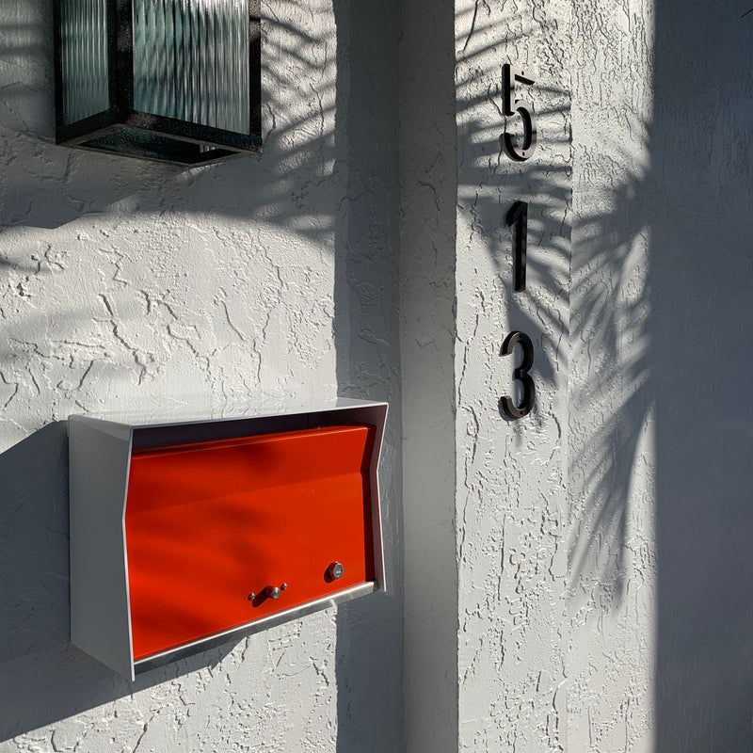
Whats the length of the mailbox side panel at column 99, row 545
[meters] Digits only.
0.26
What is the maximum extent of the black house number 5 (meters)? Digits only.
0.13
